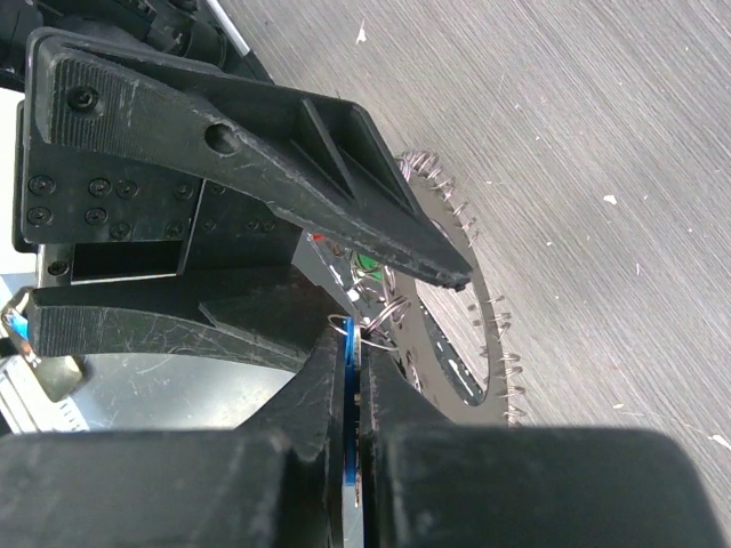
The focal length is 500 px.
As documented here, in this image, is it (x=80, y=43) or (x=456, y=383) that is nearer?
(x=80, y=43)

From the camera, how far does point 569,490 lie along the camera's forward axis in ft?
0.10

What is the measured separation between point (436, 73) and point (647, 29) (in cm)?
17.7

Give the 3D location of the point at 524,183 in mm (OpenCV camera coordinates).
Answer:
(145, -83, 451)

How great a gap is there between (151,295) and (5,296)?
2.140 feet

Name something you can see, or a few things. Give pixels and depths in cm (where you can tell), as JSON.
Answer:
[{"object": "blue key", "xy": [347, 377], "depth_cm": 10.5}, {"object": "keyring", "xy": [386, 313]}]

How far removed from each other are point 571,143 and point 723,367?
23.1 centimetres

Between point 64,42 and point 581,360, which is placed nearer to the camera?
point 64,42

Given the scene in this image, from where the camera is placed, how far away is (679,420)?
429 millimetres

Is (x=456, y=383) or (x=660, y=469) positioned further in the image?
(x=456, y=383)

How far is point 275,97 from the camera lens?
0.500 feet

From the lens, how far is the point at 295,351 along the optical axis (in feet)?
0.54

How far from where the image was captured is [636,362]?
1.429 feet

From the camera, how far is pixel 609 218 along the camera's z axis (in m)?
0.43

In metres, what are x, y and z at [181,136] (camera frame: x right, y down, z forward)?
(-0.048, -0.036, 0.128)

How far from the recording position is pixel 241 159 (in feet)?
0.44

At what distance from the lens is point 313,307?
0.19 m

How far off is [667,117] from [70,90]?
1.462 ft
